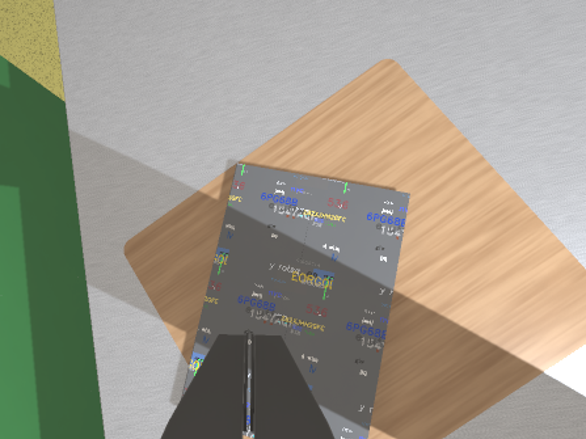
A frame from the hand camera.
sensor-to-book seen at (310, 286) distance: 321 mm
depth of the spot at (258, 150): 354 mm
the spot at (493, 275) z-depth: 329 mm
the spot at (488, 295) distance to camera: 327 mm
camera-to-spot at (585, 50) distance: 358 mm
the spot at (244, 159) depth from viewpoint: 353 mm
